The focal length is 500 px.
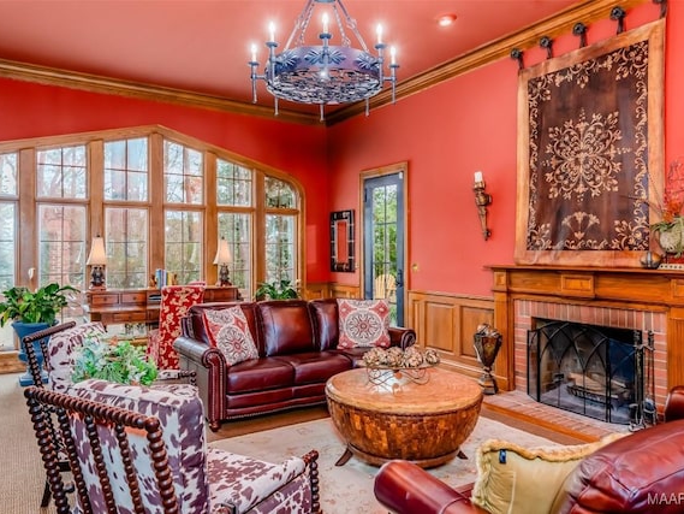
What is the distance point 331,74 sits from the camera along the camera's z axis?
10.5 ft

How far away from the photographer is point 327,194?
7.78 m

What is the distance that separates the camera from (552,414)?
13.5 feet

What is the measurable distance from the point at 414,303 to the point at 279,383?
2543 mm

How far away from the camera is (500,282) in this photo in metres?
4.81

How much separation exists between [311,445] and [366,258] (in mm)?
3732

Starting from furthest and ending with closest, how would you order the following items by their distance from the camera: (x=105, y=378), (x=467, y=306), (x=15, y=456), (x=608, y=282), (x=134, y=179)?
(x=134, y=179), (x=467, y=306), (x=608, y=282), (x=15, y=456), (x=105, y=378)

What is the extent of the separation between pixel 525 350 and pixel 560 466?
3.63m

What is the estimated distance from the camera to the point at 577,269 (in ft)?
13.5

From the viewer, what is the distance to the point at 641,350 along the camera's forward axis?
3.75 metres

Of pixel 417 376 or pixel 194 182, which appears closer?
pixel 417 376

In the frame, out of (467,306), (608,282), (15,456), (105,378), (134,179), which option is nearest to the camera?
(105,378)

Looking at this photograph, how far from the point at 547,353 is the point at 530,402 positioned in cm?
50

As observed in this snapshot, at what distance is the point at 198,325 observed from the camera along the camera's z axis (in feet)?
13.8

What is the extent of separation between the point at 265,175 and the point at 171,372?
3.51 metres

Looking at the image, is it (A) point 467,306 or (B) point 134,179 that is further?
(B) point 134,179

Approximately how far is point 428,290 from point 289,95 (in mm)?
3130

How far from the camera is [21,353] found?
17.0 feet

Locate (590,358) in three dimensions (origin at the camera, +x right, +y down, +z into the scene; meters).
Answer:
(2.13, 0.86, 4.29)

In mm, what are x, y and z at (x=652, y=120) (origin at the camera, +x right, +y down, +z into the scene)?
(2345, -1027, 3786)

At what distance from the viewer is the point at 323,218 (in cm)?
774

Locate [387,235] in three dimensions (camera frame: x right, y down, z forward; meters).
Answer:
(0.60, -0.28, 6.56)

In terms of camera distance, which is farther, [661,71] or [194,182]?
[194,182]
